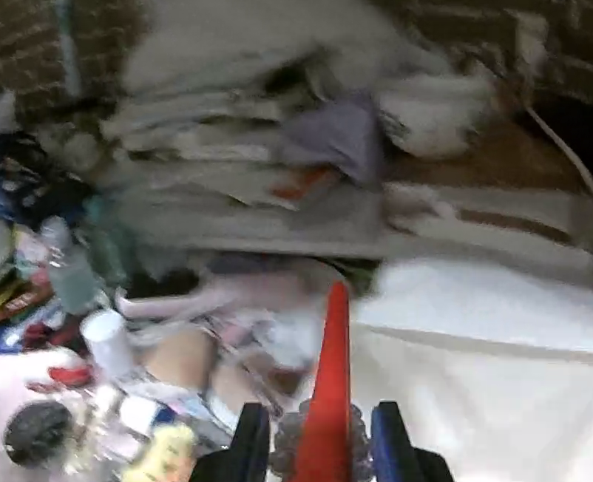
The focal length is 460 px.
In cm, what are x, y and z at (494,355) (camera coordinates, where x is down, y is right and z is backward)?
(5.2, 9.3, -19.2)

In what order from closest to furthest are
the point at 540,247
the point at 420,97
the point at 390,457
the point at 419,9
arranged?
the point at 390,457
the point at 540,247
the point at 420,97
the point at 419,9

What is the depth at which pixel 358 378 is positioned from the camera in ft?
0.715

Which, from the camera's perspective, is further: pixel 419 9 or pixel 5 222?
pixel 419 9

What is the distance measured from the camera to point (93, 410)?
0.333m

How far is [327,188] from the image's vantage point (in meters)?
0.465

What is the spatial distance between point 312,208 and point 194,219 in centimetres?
12.2

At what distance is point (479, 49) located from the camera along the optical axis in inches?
22.44

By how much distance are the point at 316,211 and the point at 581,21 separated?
0.471 meters

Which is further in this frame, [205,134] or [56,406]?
[205,134]

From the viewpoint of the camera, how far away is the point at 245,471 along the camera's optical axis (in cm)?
8.6

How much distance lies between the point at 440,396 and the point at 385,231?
201mm

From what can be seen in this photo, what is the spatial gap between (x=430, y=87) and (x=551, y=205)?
0.478ft

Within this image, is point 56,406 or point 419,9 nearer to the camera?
point 56,406

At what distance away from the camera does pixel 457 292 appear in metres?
0.228

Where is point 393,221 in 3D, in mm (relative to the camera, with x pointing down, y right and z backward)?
(-18, 83, -383)

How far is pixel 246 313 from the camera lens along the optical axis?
0.439 metres

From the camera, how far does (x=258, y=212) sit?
1.414 ft

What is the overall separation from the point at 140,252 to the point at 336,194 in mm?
220

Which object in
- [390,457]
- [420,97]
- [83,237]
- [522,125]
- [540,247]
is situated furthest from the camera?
[83,237]

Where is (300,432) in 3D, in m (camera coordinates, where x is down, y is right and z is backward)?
(0.052, 0.001, -0.117)

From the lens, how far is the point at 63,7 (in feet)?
2.308

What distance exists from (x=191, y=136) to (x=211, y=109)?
0.042m
